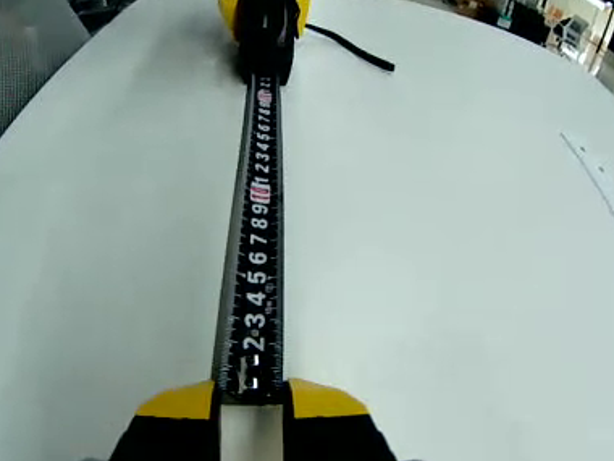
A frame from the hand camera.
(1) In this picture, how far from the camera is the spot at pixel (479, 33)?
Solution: About 51.7 cm
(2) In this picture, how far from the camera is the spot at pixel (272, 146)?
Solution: About 19.9 cm
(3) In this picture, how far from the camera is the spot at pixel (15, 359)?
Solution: About 10.7 cm
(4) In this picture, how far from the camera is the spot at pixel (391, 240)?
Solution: About 18.2 cm
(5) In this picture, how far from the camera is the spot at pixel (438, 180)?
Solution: About 21.9 cm
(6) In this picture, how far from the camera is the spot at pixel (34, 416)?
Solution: About 9.5 cm
